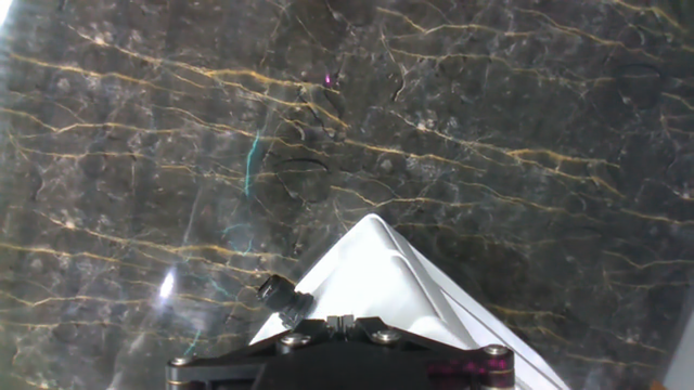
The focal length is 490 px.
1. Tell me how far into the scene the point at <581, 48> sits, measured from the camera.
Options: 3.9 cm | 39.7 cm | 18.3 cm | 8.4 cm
39.7 cm
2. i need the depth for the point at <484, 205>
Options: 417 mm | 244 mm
417 mm
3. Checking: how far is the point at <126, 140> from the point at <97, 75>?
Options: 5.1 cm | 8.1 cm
5.1 cm
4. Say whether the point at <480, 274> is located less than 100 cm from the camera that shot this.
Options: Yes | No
Yes
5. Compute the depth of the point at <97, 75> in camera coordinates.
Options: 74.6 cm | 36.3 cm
36.3 cm
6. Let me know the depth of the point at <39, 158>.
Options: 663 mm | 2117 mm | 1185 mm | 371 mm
371 mm
